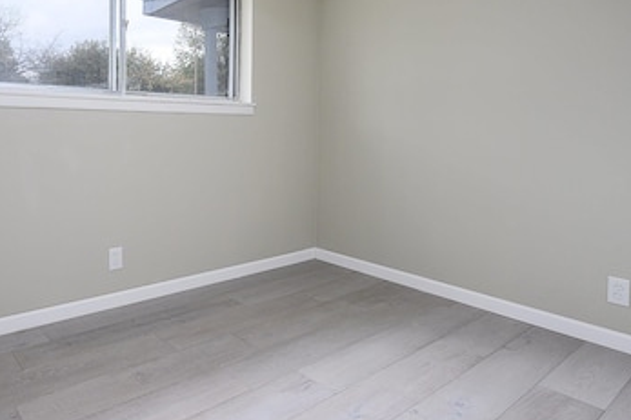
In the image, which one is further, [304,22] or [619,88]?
[304,22]

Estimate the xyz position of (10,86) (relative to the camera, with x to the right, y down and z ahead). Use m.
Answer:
(-1.56, -0.62, 2.09)

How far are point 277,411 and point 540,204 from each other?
180cm

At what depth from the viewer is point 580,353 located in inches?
102

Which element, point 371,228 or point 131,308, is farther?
point 371,228

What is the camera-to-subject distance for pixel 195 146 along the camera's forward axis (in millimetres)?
2921

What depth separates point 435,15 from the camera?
2996mm

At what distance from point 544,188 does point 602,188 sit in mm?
254

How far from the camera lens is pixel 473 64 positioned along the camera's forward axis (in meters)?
2.91

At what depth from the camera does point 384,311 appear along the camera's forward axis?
2925 mm

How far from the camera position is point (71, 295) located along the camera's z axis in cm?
245

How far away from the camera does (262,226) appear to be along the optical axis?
136 inches

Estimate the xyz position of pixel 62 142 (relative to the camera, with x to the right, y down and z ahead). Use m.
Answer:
(-1.34, -0.35, 2.27)

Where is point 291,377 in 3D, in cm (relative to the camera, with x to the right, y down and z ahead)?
(-12, 69, 213)

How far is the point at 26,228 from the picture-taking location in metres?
2.21

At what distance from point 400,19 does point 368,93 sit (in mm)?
548

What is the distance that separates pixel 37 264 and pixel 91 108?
2.87 feet

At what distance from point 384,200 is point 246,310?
4.15 ft

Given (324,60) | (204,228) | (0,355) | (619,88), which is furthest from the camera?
(324,60)

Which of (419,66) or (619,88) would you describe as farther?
(419,66)

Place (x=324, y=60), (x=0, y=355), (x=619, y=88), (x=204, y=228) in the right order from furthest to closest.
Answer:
(x=324, y=60) → (x=204, y=228) → (x=619, y=88) → (x=0, y=355)

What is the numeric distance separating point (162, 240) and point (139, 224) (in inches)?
8.0

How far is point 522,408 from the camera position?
6.82 feet
